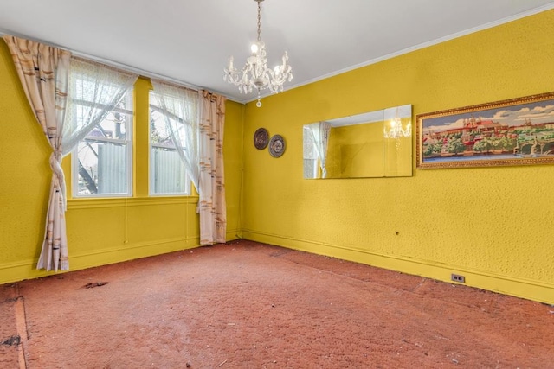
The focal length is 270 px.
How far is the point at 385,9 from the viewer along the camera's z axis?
246 cm

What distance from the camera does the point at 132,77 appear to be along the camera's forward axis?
371 centimetres

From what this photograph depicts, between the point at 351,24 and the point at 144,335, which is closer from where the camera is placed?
the point at 144,335

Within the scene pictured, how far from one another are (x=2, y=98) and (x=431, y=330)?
460 centimetres

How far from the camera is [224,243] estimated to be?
15.5 feet

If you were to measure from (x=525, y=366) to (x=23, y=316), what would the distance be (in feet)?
11.6

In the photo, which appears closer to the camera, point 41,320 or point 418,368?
point 418,368

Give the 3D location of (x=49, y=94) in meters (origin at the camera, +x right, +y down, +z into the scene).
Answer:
(-2.57, -1.02, 3.07)

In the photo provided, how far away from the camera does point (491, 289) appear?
106 inches

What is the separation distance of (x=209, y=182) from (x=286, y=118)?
1.67 m

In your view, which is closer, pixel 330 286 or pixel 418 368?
pixel 418 368

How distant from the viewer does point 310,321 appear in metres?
2.13

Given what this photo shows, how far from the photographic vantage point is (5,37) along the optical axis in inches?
111

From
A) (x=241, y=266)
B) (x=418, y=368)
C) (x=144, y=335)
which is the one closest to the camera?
(x=418, y=368)

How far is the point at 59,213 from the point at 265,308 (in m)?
2.56

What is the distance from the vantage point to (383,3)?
2369mm

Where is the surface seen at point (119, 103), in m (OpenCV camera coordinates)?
(-2.17, -1.12, 3.72)

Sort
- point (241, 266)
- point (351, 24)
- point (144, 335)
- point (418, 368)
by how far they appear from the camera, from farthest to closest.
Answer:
point (241, 266)
point (351, 24)
point (144, 335)
point (418, 368)

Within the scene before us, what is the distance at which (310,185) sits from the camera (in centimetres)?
421

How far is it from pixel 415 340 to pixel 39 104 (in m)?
4.24

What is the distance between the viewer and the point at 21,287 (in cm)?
276

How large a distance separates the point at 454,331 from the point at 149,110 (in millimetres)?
4348

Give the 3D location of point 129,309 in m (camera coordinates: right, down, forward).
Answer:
(-1.25, 1.06, 2.30)
